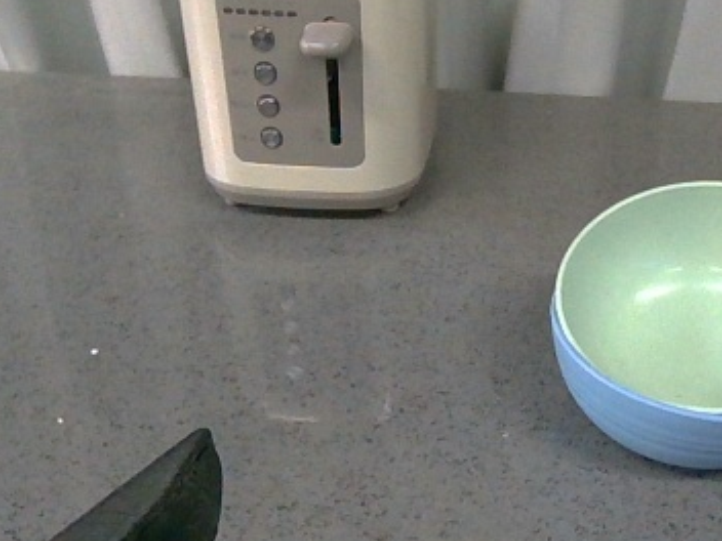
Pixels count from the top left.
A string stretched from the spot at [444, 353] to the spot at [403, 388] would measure 1.4 inches.
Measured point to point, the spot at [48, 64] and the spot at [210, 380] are 22.2 inches apart.
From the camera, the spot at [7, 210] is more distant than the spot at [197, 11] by 4.2 inches.
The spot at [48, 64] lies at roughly 34.0 inches from the camera.
